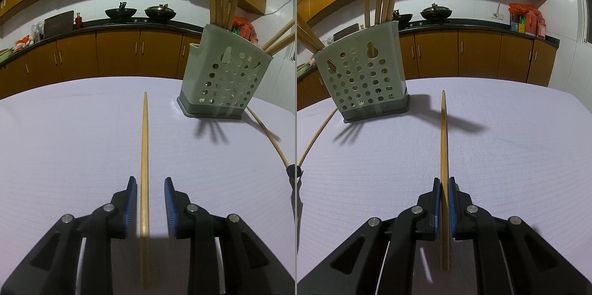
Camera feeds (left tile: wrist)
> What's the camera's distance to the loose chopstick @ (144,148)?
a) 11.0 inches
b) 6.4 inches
b) 6.4 inches
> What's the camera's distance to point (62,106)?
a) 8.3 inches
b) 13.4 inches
a) 8.3 inches
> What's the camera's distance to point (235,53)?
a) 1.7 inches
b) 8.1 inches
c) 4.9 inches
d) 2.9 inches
c) 4.9 inches
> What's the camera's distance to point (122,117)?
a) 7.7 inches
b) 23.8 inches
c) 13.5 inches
a) 7.7 inches
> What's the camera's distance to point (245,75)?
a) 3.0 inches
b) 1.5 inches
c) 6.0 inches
c) 6.0 inches
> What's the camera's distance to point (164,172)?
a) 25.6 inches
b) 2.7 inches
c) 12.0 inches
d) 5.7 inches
d) 5.7 inches
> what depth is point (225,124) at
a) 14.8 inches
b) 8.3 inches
b) 8.3 inches
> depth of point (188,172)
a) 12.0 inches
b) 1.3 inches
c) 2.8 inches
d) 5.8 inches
d) 5.8 inches
